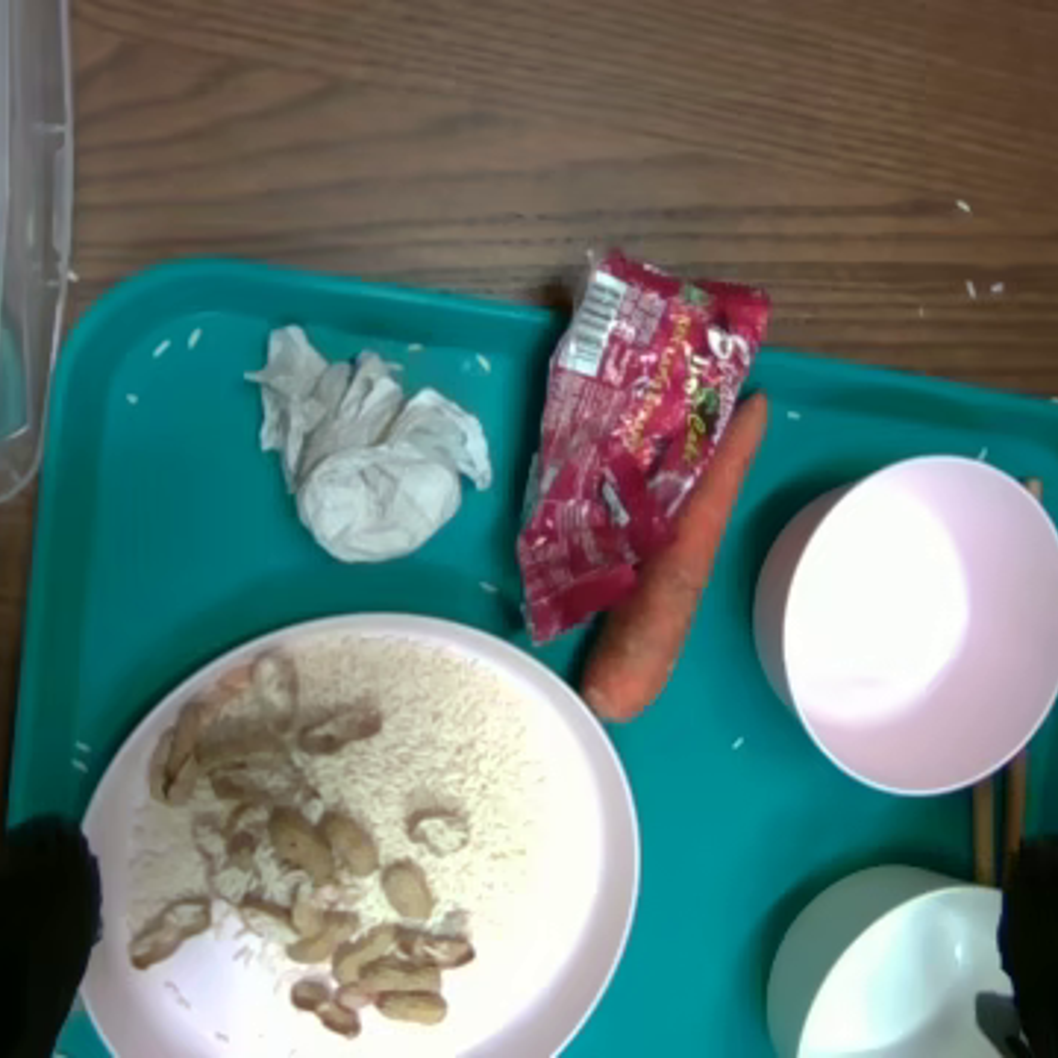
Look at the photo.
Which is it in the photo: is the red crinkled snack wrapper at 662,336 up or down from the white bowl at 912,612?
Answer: up
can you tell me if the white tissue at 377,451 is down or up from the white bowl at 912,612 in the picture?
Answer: up
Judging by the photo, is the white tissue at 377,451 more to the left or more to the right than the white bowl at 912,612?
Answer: left
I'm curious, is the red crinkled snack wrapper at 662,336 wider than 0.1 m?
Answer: No
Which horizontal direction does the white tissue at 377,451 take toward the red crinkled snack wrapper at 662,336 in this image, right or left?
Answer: right
